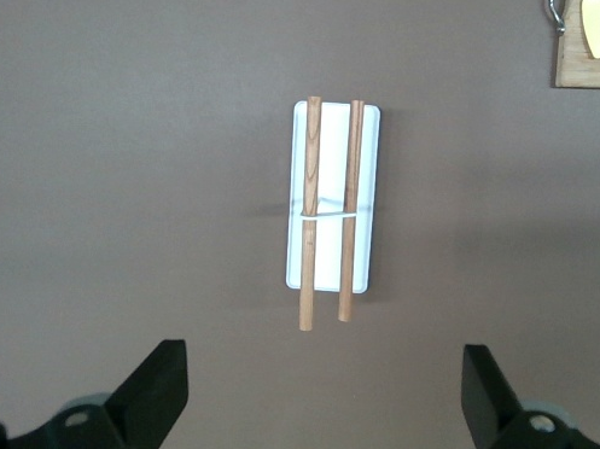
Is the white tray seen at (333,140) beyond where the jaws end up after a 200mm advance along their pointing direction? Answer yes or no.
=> yes
